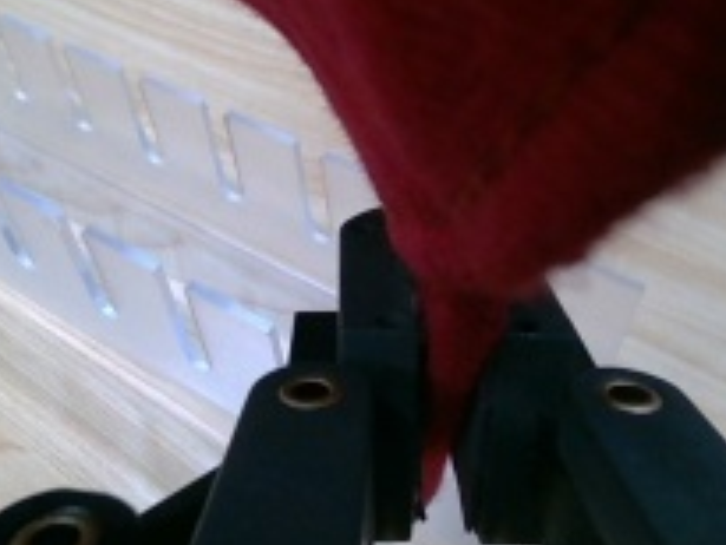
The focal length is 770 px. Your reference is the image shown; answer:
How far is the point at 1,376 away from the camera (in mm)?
258

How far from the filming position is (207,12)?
0.416 metres

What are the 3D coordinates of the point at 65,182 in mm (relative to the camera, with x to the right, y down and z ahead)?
(-128, -39, 324)

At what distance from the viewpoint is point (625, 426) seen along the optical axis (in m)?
0.069

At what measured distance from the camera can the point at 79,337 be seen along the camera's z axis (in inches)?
10.60

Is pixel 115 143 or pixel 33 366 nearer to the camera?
pixel 33 366

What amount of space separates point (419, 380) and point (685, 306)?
0.231 metres

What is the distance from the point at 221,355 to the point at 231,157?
81 mm

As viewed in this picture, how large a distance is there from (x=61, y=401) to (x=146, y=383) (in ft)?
0.091

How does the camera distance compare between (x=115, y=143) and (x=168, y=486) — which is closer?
(x=168, y=486)

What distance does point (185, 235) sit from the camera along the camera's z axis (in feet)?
0.991

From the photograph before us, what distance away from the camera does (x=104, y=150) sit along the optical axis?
312 mm

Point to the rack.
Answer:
[51,203]

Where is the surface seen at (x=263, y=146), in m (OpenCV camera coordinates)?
(-0.032, -0.041, 0.249)

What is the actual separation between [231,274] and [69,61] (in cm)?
10.2

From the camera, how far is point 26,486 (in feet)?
0.762

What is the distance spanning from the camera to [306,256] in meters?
0.283

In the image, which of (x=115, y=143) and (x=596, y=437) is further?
(x=115, y=143)

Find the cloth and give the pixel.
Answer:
(600,19)
